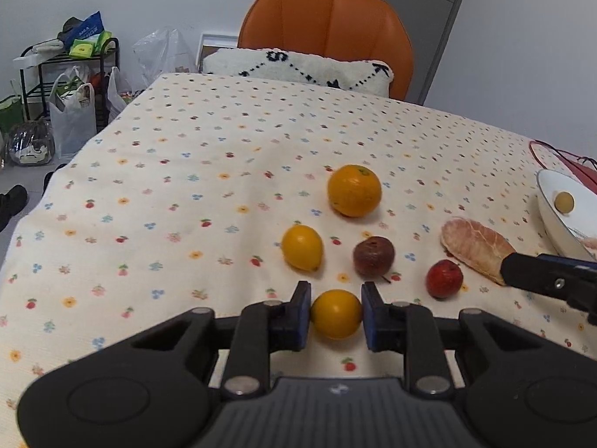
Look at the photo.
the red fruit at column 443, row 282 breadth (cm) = 2.5
